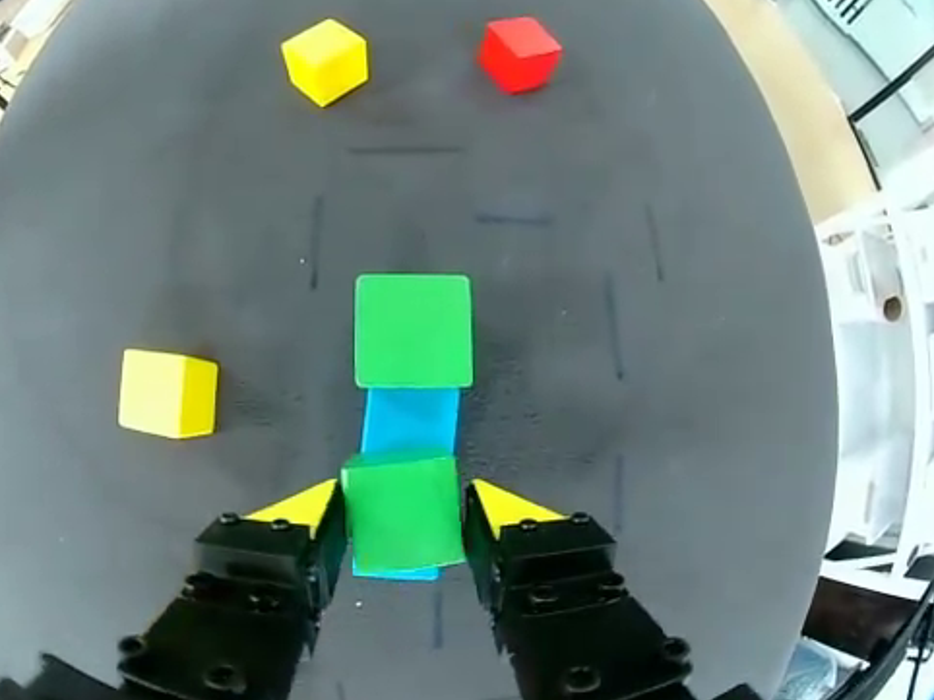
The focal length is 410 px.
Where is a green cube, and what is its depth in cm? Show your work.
Position in the image: (413, 317)
Edges: (355, 331), (471, 331)
Size in the image = 471 - 355 = 116 px
Actual size ≈ 3.0 cm
Depth = focal length × actual size / size in the image = 410 × 3.0 / 116 = 10.6 cm
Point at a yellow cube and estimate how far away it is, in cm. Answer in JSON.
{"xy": [326, 55], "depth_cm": 15.3}
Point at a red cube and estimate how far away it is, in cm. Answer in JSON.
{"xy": [520, 55], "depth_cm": 15.9}
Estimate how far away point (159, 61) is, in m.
0.18
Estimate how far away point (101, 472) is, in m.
0.15
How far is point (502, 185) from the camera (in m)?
0.18
